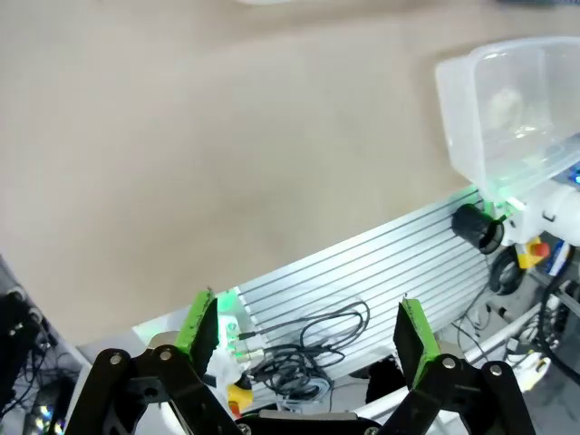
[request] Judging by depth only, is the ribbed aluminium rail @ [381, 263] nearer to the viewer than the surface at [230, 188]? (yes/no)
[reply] No
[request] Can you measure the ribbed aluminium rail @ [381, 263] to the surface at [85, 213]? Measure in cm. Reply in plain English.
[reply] As the crow flies, the ribbed aluminium rail @ [381, 263] to the surface at [85, 213] is 56.8 cm.
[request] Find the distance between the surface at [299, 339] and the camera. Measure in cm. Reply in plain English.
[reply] The camera is separated from the surface at [299, 339] by 71.3 cm.
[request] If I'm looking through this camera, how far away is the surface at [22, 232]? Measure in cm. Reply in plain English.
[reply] The range from the camera to the surface at [22, 232] is 36.6 cm.
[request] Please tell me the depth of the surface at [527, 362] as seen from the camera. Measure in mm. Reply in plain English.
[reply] From the lens, the surface at [527, 362] is about 888 mm away.
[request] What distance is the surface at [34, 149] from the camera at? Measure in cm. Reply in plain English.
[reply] The camera is separated from the surface at [34, 149] by 33.1 cm.
